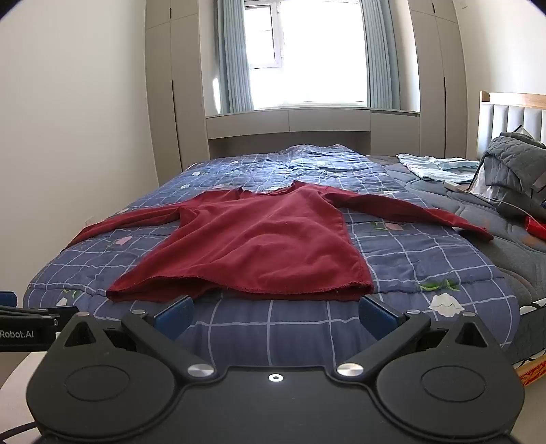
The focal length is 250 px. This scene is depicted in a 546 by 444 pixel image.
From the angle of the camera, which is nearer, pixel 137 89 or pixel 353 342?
pixel 353 342

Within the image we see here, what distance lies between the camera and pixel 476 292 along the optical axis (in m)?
0.270

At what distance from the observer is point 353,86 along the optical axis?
2.202 meters

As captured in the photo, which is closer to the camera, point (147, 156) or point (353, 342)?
point (353, 342)

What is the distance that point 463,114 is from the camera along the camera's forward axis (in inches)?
67.64

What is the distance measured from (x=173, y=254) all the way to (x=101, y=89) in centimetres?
173.9

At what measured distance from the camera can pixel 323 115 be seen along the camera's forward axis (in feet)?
6.293

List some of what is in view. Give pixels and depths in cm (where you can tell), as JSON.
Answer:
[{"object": "blanket", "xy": [512, 164]}, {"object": "bed", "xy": [427, 260], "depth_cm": 35.2}]

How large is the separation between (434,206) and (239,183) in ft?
2.270

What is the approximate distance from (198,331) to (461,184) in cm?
116.0

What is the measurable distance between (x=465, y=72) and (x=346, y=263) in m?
2.565

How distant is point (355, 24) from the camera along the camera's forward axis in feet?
6.284

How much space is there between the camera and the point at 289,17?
2.007 meters

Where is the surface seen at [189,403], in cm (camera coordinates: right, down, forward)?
(-1.9, 3.6, 4.3)

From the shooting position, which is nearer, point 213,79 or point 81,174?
point 81,174

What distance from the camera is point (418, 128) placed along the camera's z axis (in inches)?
73.10

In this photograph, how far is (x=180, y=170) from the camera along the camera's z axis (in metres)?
2.178

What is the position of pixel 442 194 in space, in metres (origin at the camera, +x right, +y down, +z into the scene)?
(0.615, -0.150, 0.797)
